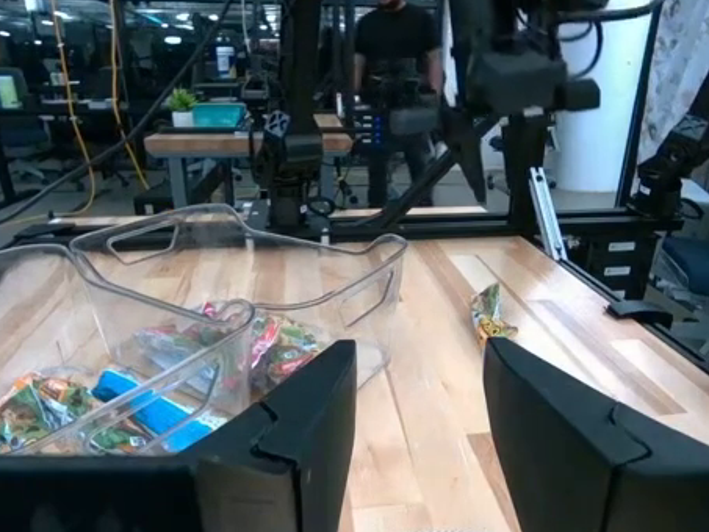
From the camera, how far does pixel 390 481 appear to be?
317mm

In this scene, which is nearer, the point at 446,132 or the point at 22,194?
the point at 446,132

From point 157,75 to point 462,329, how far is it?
3817mm

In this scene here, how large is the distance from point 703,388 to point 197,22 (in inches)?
156.59

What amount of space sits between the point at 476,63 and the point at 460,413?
0.28 m

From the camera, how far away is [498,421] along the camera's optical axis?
0.304 feet

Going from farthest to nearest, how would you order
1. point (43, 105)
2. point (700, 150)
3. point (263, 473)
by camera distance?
1. point (43, 105)
2. point (700, 150)
3. point (263, 473)

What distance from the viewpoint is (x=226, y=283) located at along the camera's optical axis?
0.62 metres

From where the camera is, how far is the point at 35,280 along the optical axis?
25.01 inches

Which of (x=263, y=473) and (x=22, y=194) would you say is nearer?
(x=263, y=473)

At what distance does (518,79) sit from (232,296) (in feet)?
1.23

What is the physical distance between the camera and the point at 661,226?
0.81 metres

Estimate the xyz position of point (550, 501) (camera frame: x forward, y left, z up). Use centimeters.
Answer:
(7.2, -2.9, -3.5)

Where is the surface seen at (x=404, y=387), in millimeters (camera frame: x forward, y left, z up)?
(412, -41, -99)

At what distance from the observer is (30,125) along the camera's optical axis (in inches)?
156.45

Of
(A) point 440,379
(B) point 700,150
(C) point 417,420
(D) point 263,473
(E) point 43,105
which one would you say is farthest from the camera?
(E) point 43,105

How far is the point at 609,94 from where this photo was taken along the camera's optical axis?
3323 millimetres

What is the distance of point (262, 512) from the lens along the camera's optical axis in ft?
0.16

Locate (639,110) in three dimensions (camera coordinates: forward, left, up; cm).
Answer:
(298.8, -172.7, 94.4)

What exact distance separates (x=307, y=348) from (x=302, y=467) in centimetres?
36.0

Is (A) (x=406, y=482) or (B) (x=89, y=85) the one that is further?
(B) (x=89, y=85)

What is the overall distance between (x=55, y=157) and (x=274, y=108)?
13.425 feet

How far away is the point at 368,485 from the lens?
1.033 ft
